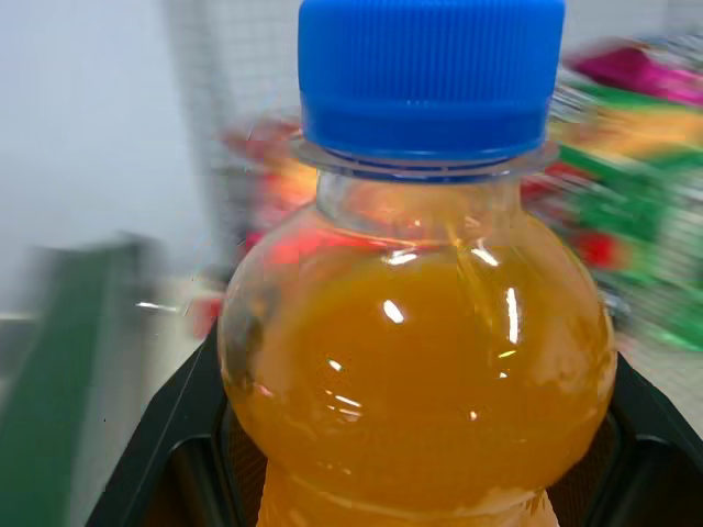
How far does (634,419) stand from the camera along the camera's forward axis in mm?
63

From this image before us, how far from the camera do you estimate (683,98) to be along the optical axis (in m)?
0.316

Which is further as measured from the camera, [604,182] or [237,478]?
[604,182]

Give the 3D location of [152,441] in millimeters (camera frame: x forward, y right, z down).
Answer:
(61, -28, 25)

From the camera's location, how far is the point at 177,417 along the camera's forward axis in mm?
64

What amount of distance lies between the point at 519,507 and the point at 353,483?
0.028m

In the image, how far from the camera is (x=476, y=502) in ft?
0.201

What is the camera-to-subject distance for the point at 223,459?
0.062m

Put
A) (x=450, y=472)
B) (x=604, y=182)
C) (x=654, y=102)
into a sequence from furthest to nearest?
(x=654, y=102) > (x=604, y=182) > (x=450, y=472)

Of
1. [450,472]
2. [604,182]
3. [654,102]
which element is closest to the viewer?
[450,472]

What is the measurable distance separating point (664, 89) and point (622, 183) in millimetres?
150

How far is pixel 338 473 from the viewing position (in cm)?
6.1

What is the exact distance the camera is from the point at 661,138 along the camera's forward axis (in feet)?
0.901

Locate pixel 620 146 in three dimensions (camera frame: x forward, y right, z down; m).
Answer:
(0.273, 0.170, -0.075)

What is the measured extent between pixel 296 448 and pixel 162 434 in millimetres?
19

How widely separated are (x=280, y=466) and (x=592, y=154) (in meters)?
0.276

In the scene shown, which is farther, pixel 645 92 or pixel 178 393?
pixel 645 92

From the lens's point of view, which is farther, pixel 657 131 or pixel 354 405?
pixel 657 131

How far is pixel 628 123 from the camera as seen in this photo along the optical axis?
11.72 inches

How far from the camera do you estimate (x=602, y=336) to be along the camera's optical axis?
0.069 metres

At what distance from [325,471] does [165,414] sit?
25 mm

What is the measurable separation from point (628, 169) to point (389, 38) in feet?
0.820

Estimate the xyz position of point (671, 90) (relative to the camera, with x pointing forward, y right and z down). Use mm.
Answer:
(331, 247, -135)
